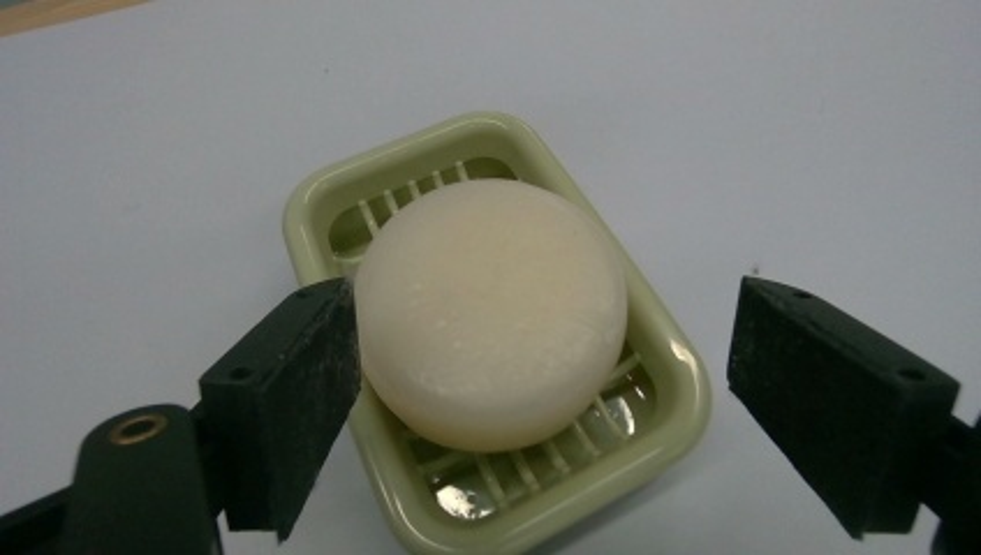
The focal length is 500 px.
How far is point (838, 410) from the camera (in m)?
0.071
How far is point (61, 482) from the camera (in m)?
0.148
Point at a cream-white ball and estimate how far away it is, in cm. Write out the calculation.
Position in the image: (491, 290)
Edge pixels: (490, 181), (490, 449)
Size in pixels = 449 - 181 = 268 px
Real size ≈ 6.5 cm
Distance = focal length * real size / size in pixels = 500 * 6.5 / 268 = 12.1 cm
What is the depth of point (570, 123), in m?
0.205
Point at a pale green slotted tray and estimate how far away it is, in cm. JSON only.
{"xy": [470, 502], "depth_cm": 12.9}
